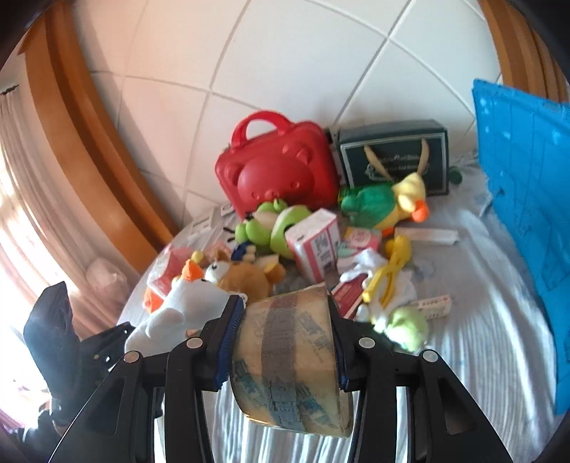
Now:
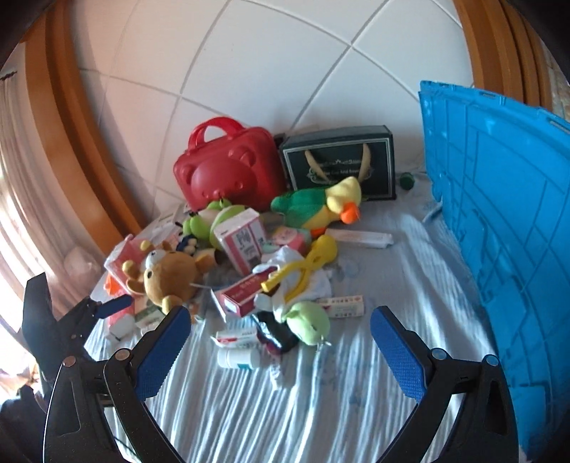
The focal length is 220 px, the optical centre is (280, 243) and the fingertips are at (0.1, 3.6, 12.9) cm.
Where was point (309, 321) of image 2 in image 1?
[417, 328]
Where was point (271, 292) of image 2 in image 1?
[370, 302]
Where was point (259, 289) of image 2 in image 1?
[357, 299]
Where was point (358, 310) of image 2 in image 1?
[445, 309]
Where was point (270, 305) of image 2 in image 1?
[368, 315]
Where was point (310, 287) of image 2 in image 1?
[399, 291]
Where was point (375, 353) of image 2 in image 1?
[463, 350]
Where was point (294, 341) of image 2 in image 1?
[391, 349]
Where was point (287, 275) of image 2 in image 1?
[380, 281]
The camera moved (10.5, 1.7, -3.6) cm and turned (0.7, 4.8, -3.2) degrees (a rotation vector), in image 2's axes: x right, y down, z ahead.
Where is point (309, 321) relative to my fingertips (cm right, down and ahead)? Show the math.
In image 1: (417, 328)
Lens distortion: too large to triangulate
Depth ~ 26.6 cm
Right of the camera ~ 3.6 cm
Down from the camera ~ 10.0 cm
Offset = (right, down, depth) - fingertips = (3.6, 10.0, 26.6) - (0.1, 3.6, 12.9) = (3.5, 6.4, 13.7) cm
Between the fingers? no
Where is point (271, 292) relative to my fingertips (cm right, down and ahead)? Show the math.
In image 1: (370, 302)
Lens distortion: too large to triangulate
Depth ~ 31.7 cm
Right of the camera ~ -1.4 cm
Down from the camera ~ 7.3 cm
Offset = (right, down, depth) - fingertips = (-1.4, 7.3, 31.7) - (0.1, 3.6, 12.9) = (-1.5, 3.7, 18.8) cm
Between the fingers? no
